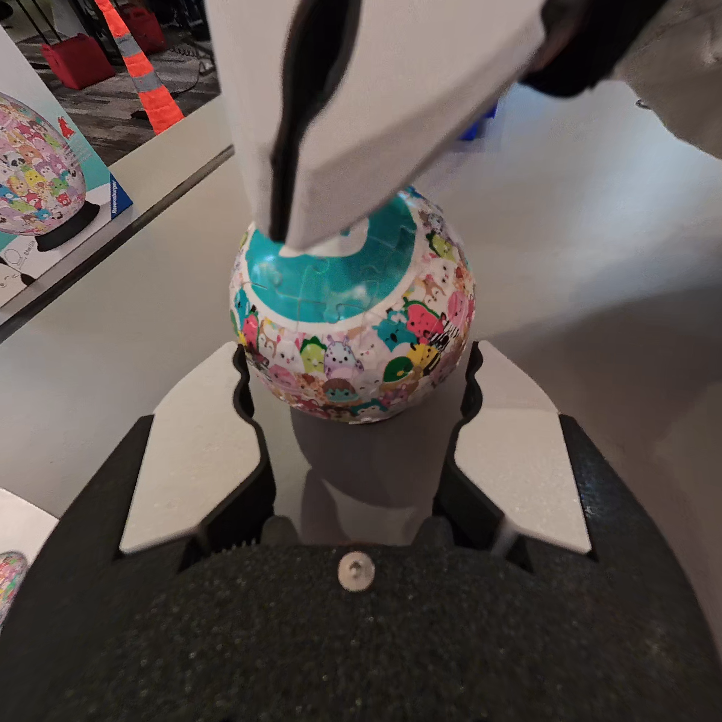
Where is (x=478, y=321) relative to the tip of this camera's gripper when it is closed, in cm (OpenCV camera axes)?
(9.5, -2.2, 10.0)

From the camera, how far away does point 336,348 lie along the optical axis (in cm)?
10.3

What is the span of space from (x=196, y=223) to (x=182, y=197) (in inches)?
2.70

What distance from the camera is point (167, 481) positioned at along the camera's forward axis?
2.64 inches

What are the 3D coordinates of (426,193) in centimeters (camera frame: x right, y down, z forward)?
(7.4, -19.0, 34.3)

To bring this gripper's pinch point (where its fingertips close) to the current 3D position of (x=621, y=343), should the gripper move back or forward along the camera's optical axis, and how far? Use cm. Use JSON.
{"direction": "forward", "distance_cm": 7.7}

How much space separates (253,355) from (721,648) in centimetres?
24.3

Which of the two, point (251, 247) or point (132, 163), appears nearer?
point (251, 247)

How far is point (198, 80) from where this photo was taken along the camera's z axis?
2.735 m

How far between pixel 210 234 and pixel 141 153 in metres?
0.282

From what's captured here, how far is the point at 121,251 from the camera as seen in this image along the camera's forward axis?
33.8 centimetres

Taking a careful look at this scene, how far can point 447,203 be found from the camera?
329 millimetres

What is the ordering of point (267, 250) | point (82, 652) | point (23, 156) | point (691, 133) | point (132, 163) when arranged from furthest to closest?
point (132, 163) > point (23, 156) > point (691, 133) > point (267, 250) > point (82, 652)

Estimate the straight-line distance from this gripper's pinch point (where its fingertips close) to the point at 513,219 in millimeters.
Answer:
259

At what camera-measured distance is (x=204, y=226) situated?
35.0cm

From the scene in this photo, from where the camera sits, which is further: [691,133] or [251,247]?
[691,133]

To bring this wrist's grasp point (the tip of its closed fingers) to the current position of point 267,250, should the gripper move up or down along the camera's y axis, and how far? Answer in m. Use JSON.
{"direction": "up", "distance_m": 0.031}

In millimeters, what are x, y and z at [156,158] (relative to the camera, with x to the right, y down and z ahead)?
(-306, -303, 454)

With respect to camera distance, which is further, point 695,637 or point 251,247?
point 251,247

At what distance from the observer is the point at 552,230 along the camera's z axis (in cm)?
29.0

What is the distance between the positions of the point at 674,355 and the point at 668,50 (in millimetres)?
178

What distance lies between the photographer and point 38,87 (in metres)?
0.288

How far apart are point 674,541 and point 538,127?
46.9 centimetres

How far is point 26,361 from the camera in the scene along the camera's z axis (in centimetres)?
26.6

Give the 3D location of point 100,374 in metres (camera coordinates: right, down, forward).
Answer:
(-0.215, 0.011, 0.250)

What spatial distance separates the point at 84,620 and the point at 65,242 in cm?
44.5

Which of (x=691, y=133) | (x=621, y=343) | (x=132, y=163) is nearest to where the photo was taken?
(x=691, y=133)
